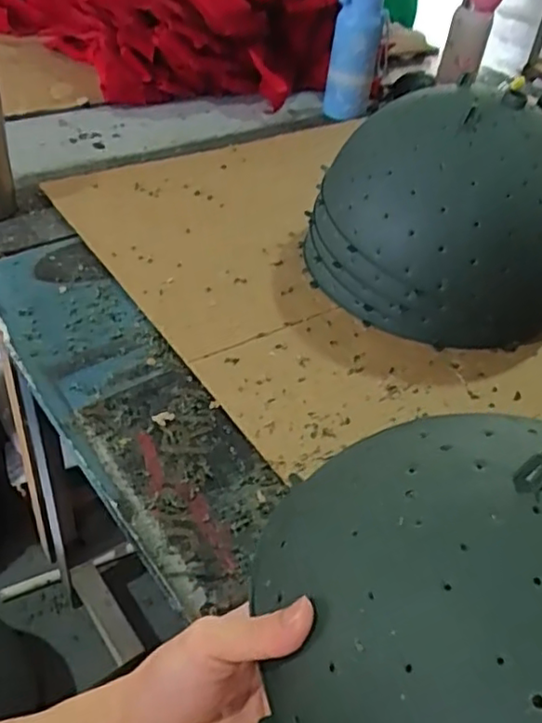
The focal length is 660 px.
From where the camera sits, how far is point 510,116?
0.650 metres

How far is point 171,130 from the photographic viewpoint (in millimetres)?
1020

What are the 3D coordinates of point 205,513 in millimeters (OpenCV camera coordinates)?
(-52, 121, 531)

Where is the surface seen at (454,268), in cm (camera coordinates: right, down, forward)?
(17.9, -9.2, 64.9)

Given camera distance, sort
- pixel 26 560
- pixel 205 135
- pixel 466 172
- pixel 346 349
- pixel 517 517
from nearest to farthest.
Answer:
pixel 517 517 → pixel 466 172 → pixel 346 349 → pixel 205 135 → pixel 26 560

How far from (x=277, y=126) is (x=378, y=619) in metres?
0.931

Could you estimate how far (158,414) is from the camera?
1.969 ft

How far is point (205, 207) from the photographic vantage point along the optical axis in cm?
86.6

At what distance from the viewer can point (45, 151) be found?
3.196 ft

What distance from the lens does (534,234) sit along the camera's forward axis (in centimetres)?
63.2

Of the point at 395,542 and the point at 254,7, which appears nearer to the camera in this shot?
the point at 395,542

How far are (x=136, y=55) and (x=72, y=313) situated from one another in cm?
59.2

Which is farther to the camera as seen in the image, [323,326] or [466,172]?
[323,326]

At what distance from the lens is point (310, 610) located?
1.053 ft

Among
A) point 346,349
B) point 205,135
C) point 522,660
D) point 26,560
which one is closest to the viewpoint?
point 522,660

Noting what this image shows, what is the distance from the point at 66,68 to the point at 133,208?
0.517 m

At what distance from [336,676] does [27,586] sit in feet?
3.546

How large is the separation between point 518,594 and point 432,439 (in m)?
0.101

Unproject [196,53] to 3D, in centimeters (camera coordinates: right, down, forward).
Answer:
(-11.9, -49.4, 104.0)

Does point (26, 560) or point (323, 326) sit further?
point (26, 560)

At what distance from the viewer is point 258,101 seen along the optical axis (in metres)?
1.131

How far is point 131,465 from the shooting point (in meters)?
0.557

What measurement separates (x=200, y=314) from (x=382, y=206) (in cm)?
21.9
